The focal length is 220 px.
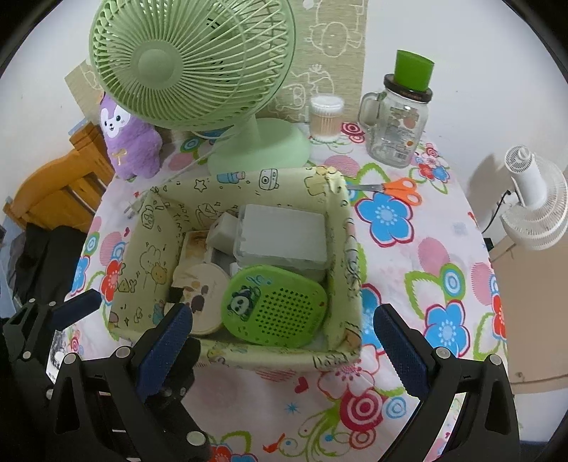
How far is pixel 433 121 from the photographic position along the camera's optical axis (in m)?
0.351

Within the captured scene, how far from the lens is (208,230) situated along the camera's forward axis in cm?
24.6

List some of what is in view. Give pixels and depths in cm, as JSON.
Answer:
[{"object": "white box", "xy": [284, 235], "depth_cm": 19.0}, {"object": "basket", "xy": [337, 249], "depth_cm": 17.1}, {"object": "green case", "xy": [273, 306], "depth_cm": 18.0}, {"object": "round tin", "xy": [206, 299], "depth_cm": 19.6}]

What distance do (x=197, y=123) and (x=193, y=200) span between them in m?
0.085

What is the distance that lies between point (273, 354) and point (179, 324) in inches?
2.33

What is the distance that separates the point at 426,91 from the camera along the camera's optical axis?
0.622 ft

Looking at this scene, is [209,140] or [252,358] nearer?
[252,358]

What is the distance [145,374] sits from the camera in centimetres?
5.8

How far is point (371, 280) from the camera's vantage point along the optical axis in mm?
231

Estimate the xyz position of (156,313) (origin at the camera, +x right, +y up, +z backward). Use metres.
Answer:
(-0.129, -0.072, -0.189)

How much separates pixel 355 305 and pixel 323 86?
1.244 feet

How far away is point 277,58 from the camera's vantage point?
0.130 m

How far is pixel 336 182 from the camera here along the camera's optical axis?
6.99 inches

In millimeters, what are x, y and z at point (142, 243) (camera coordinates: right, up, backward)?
(-135, -1, -180)

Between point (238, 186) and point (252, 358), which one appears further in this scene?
point (238, 186)

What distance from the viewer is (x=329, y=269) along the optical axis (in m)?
0.195

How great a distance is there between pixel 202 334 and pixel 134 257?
9.6 centimetres
